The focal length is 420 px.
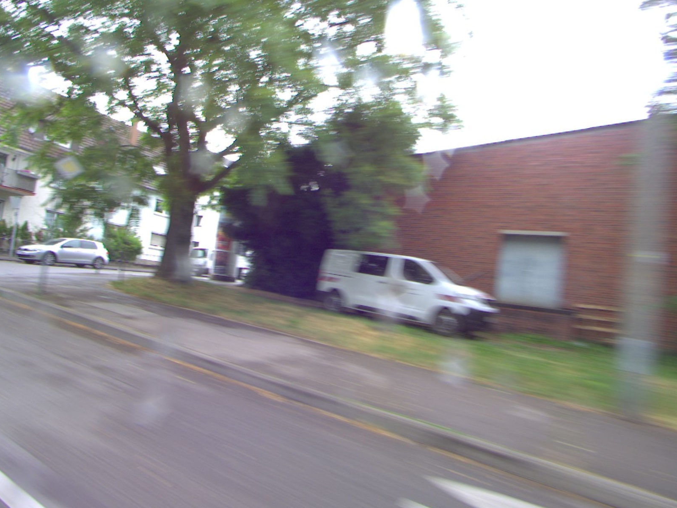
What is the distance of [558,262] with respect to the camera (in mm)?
13178

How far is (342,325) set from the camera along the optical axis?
33.3 feet

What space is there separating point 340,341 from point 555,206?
27.9ft

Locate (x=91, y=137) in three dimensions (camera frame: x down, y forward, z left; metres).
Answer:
(-3.71, 13.55, 8.19)

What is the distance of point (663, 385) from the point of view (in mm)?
7172

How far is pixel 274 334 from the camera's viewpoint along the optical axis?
8.75 m

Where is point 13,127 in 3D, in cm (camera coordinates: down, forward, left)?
(-412, 1373, 1102)

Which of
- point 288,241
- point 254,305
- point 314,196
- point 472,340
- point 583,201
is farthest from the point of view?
point 288,241

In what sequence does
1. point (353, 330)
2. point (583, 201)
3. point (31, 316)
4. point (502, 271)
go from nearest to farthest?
1. point (31, 316)
2. point (353, 330)
3. point (583, 201)
4. point (502, 271)

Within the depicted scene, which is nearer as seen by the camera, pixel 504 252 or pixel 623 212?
pixel 623 212

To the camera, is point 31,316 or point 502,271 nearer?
point 31,316

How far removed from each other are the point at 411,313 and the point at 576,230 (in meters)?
5.87

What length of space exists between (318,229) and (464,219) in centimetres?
522

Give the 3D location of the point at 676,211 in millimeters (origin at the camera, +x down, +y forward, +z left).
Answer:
(-1070, 11669, -9019)

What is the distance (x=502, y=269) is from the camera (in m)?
13.9

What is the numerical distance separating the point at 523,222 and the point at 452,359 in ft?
24.3

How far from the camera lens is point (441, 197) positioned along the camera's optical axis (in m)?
14.7

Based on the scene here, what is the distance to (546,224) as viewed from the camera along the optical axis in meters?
13.1

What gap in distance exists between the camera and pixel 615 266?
12.1 meters

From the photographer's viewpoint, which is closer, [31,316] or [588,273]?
[31,316]

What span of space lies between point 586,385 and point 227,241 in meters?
17.8

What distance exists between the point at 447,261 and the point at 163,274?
9.32 metres

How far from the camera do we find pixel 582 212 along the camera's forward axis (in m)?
12.7
